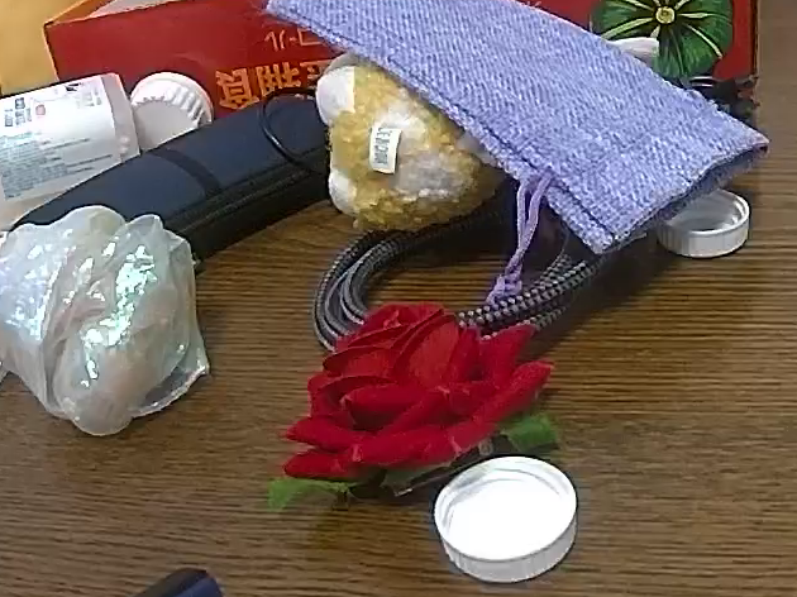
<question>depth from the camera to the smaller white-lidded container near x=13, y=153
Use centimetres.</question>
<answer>32.8 cm.</answer>
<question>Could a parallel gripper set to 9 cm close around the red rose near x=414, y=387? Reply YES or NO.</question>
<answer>YES.</answer>
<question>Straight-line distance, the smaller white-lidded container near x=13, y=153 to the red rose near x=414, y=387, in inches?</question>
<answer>9.3 in.</answer>
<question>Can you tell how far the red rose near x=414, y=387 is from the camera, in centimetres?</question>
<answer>20.0 cm.</answer>
